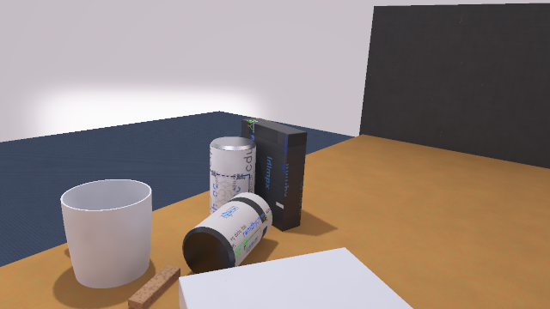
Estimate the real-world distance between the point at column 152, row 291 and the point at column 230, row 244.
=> about 9 cm
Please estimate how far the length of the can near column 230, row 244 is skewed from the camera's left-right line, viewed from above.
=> about 70 degrees
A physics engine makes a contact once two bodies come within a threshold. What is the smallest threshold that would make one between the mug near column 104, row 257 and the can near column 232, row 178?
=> about 11 cm
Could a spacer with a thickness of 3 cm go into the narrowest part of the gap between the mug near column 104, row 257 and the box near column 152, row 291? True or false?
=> false
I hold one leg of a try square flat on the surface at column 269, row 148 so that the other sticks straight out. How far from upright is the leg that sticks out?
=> about 90 degrees
